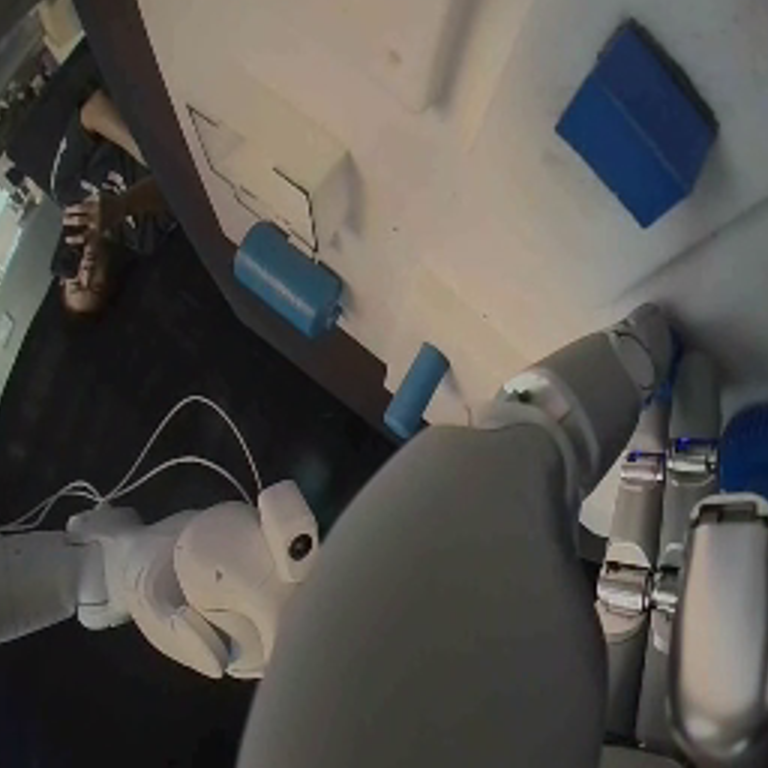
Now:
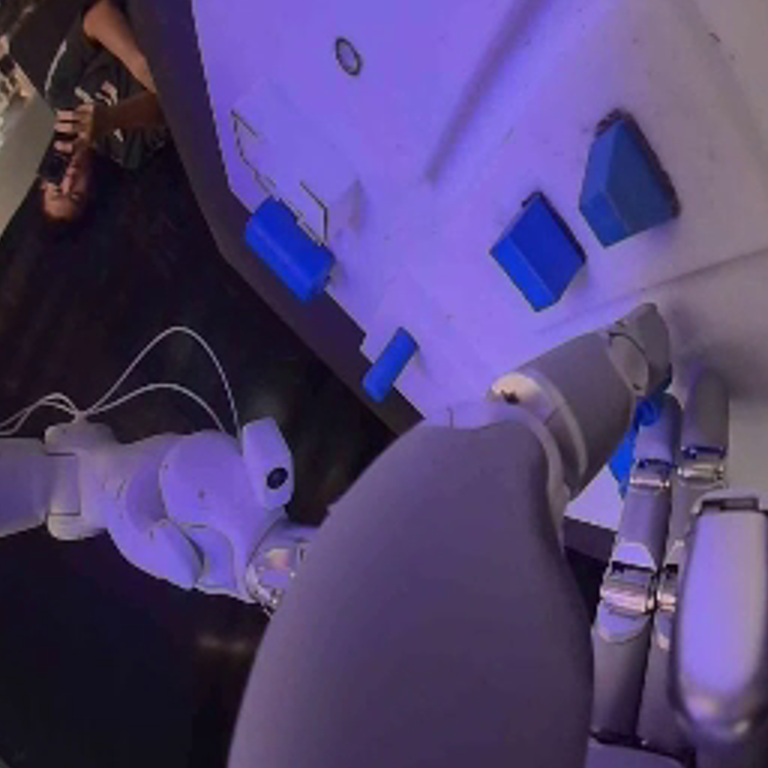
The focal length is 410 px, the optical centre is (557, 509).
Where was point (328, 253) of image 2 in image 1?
[330, 271]
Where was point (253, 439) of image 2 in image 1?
[270, 504]
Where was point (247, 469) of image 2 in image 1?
[267, 540]
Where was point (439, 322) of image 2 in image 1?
[473, 325]
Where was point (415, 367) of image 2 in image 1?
[446, 389]
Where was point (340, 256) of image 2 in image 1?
[344, 273]
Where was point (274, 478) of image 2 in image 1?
[297, 547]
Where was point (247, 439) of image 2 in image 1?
[264, 505]
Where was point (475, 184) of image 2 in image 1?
[509, 80]
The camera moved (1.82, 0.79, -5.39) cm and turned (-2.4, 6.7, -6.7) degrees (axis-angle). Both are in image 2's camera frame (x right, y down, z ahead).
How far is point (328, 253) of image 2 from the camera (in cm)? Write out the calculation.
Same point in image 1: (330, 271)
Lens distortion: too large to triangulate
Estimated depth ≈ 23.5 cm
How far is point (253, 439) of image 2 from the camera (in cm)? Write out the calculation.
Same point in image 1: (270, 504)
Lens distortion: too large to triangulate
Estimated depth ≈ 27.6 cm
